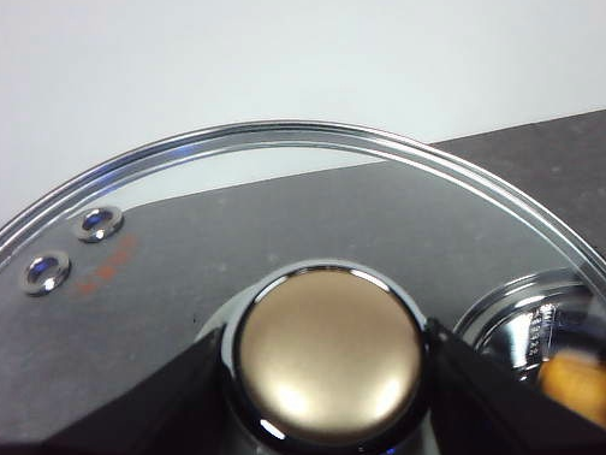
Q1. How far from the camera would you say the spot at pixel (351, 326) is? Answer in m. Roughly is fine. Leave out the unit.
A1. 0.11

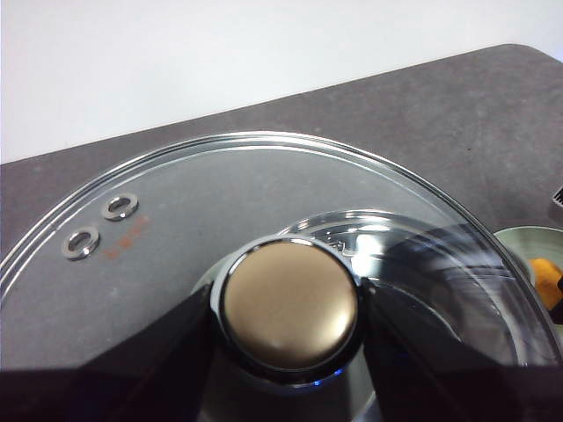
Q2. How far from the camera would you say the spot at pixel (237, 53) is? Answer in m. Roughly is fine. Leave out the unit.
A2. 0.73

